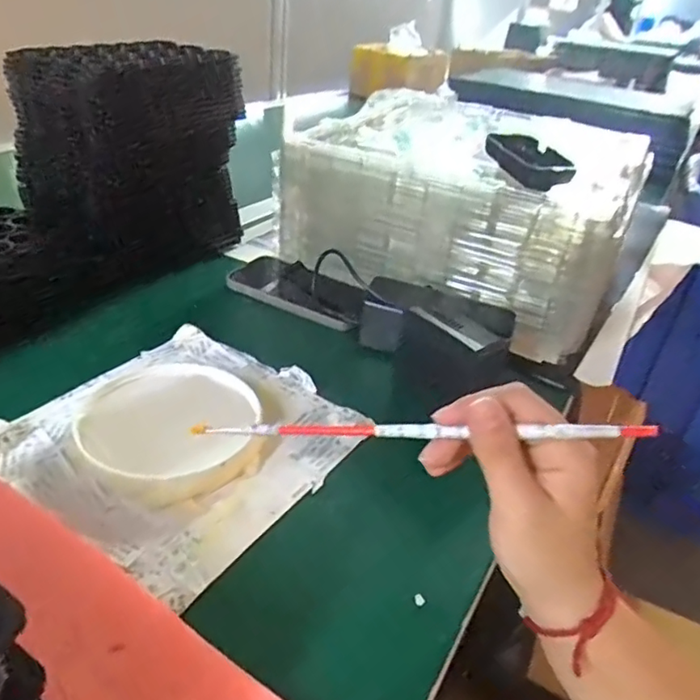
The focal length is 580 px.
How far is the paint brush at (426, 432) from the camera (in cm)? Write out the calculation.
Edges: (191, 432), (660, 432)
True span across the view: about 24.4 cm
Span in the image = 660 - 191 = 469 px
Depth = focal length * true span / span in the image = 580 * 24.4 / 469 = 30.2 cm
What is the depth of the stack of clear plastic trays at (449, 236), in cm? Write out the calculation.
Edges: (279, 183), (618, 253)
True span across the view: about 39.9 cm
Span in the image = sqrt((618 - 279)^2 + (253 - 183)^2) = 346 px
Depth = focal length * true span / span in the image = 580 * 39.9 / 346 = 66.9 cm
